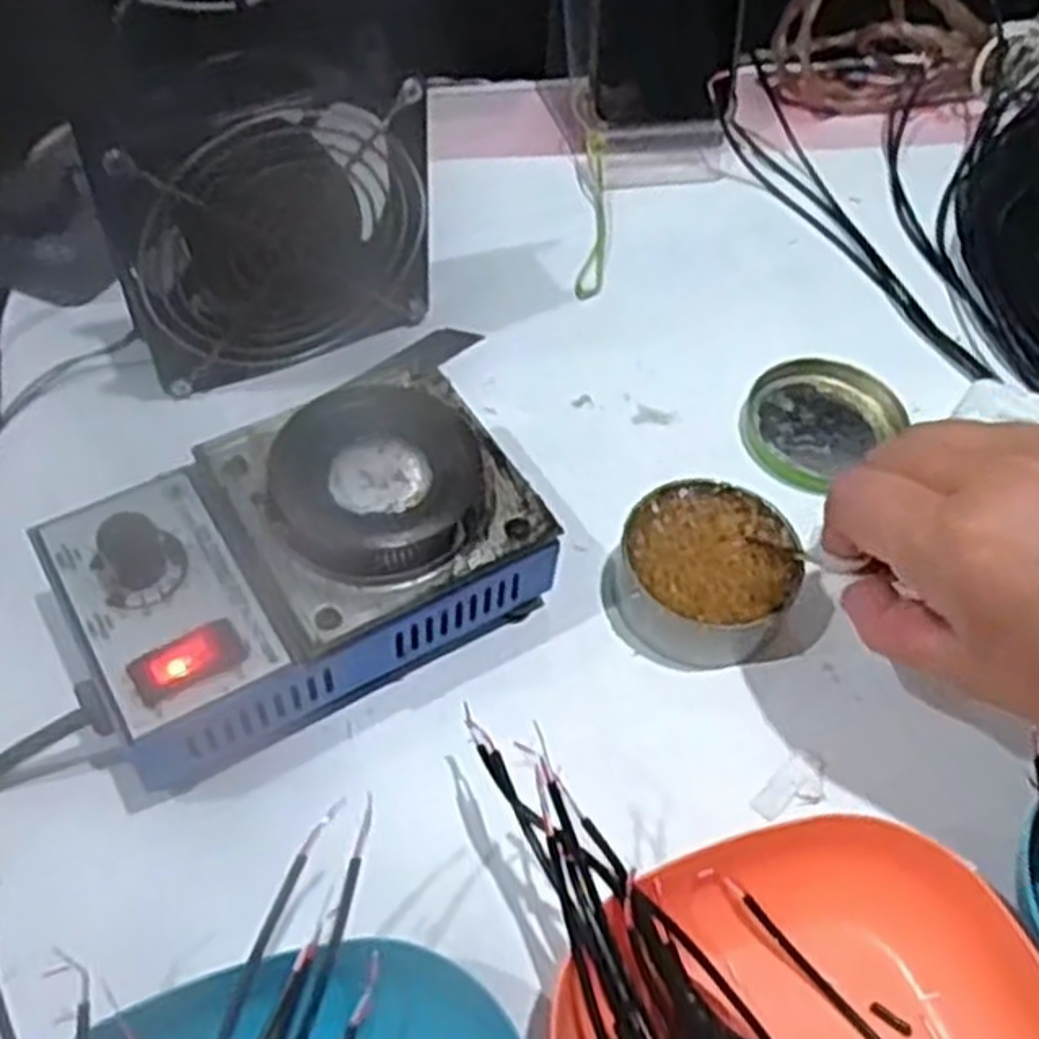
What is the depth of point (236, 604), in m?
0.323
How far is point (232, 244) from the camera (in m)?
0.385
